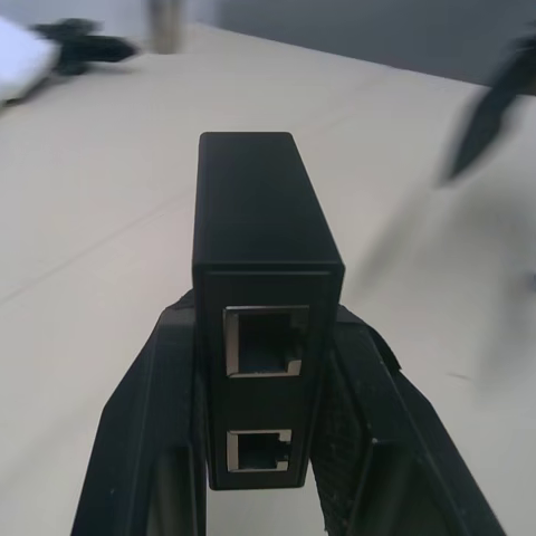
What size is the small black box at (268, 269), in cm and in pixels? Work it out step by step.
Real size ≈ 7.2 cm
Opposite edges: (268, 133), (268, 487)
Apparent size = 487 - 133 = 354 px
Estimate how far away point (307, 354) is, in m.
0.07
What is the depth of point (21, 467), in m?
0.18
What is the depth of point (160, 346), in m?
0.07
